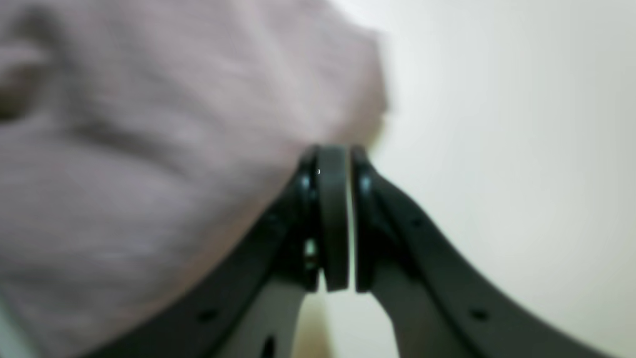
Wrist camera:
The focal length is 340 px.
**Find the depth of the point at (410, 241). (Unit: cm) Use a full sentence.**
Looking through the camera, the point at (410, 241) is about 7.4 cm away.

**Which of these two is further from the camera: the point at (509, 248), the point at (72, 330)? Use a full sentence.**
Of the point at (509, 248) and the point at (72, 330), the more remote from the camera is the point at (509, 248).

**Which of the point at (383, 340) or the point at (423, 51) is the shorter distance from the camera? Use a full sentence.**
Looking at the point at (383, 340) and the point at (423, 51), what sits nearer the lens is the point at (383, 340).

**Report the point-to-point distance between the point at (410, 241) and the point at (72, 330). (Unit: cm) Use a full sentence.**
The distance separating the point at (410, 241) and the point at (72, 330) is roughly 16.9 cm.

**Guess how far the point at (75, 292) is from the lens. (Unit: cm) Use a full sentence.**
From the lens, the point at (75, 292) is about 16.2 cm away.

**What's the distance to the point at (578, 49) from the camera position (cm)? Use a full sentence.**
From where the picture was taken, the point at (578, 49) is about 22.8 cm away.

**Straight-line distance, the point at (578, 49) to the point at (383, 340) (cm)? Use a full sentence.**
The actual distance between the point at (578, 49) and the point at (383, 340) is close to 23.5 cm.

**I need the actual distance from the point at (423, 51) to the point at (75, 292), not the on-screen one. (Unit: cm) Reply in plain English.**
Straight-line distance, the point at (423, 51) to the point at (75, 292): 22.7 cm.

